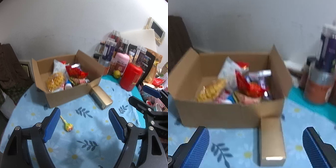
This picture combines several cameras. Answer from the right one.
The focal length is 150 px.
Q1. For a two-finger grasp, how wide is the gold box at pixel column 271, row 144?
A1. approximately 4.7 cm

